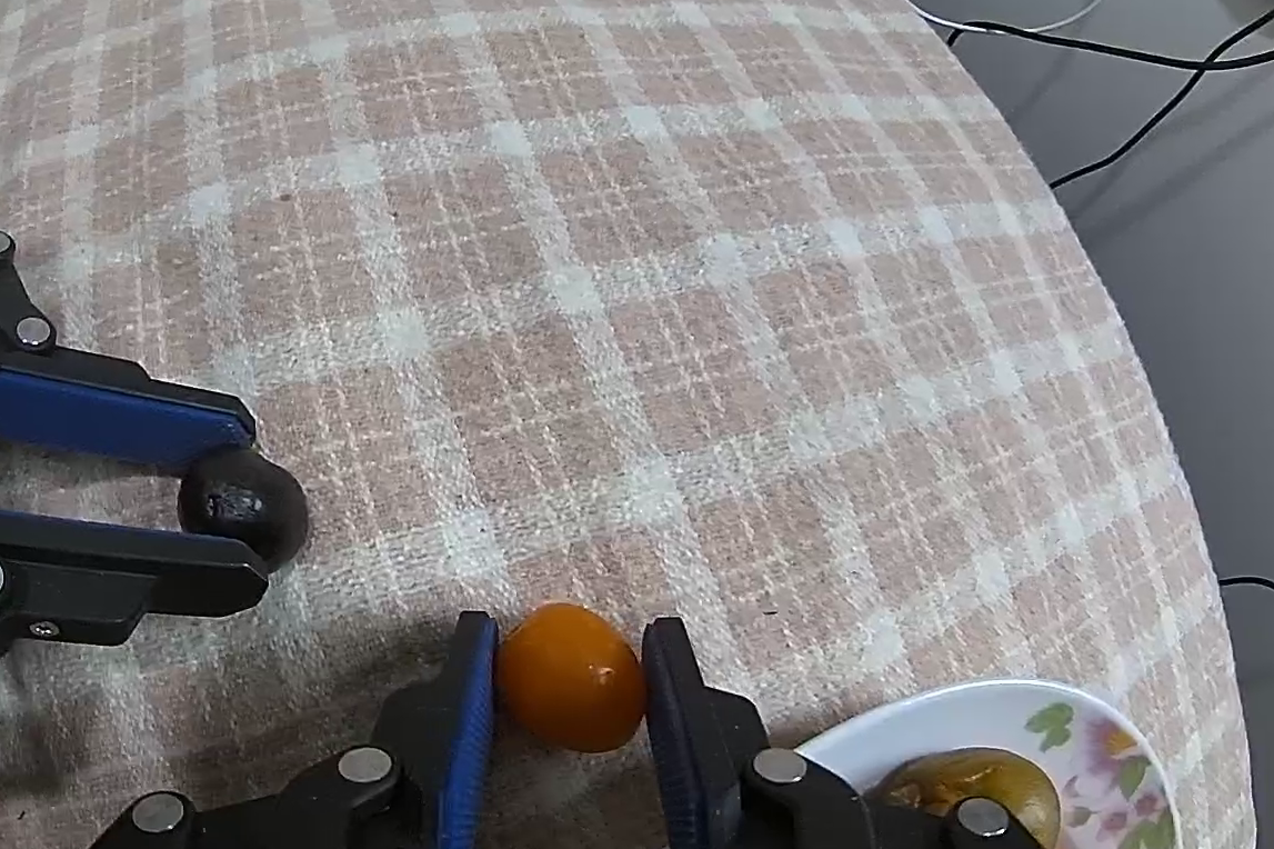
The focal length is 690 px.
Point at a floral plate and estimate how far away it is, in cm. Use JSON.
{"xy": [1103, 762], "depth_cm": 10.7}
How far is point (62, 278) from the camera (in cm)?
13.4
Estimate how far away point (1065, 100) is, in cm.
27.6
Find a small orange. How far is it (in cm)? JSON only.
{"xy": [572, 673], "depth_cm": 10.9}
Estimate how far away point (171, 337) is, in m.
0.134
